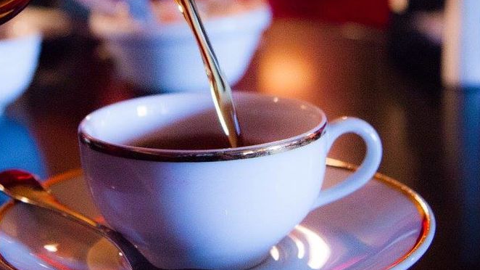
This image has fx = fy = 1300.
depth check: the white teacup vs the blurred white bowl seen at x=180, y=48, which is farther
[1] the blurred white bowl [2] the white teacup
[1]
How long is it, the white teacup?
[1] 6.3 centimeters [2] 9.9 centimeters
[2]
